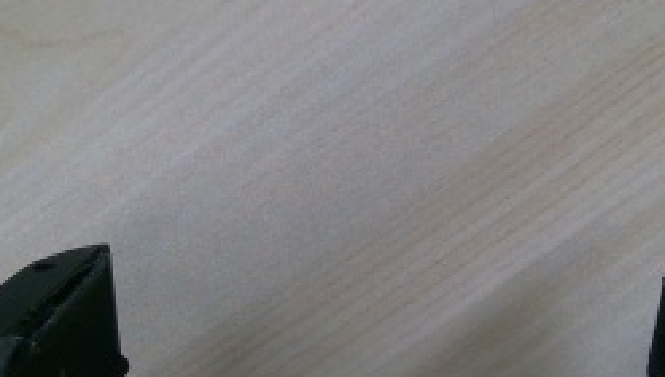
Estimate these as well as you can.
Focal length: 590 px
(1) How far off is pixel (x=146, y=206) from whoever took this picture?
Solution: Approximately 13.0 cm
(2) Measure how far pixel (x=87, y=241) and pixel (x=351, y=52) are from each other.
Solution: Approximately 7.3 cm
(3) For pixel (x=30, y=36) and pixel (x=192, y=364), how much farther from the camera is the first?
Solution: Approximately 2.2 cm
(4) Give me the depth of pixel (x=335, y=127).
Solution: Approximately 13.3 cm
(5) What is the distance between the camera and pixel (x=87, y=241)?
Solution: Approximately 12.8 cm
